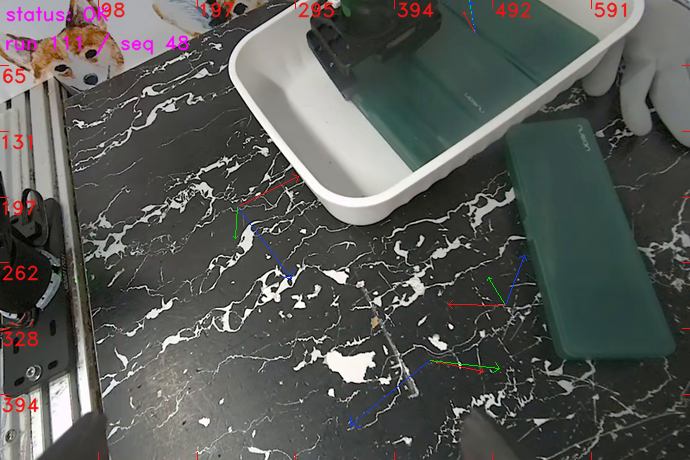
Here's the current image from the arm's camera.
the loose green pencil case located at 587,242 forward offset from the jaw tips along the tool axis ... 22 cm.
